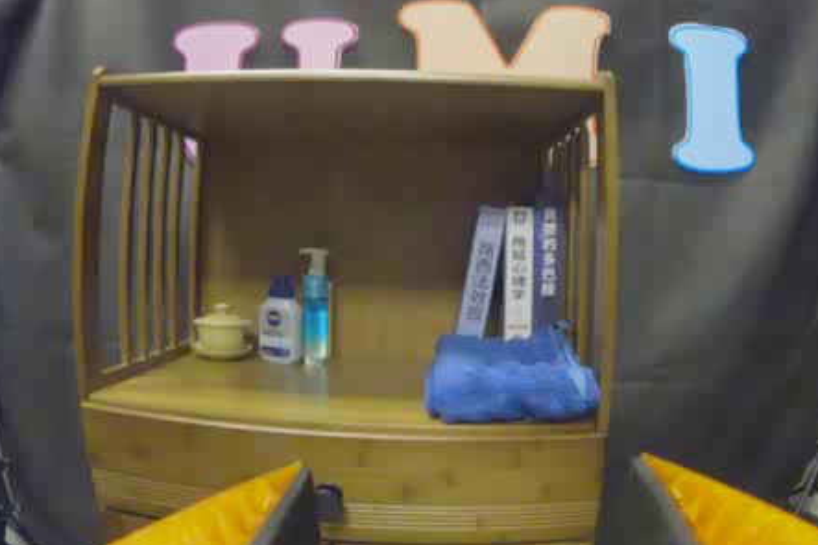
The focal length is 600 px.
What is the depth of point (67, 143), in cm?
82.6
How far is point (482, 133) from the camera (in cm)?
85.7
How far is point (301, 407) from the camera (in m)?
0.616
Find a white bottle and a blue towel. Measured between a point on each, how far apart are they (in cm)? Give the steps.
White bottle: pixel (277, 320), depth ~ 82.9 cm
Blue towel: pixel (499, 379), depth ~ 58.4 cm
Offset across the image ~ 30.9 cm
Depth offset = 82.9 - 58.4 = 24.5 cm
Distance = sqrt(offset across the image**2 + depth offset**2) = sqrt(30.9**2 + 24.5**2) = 39.4 cm
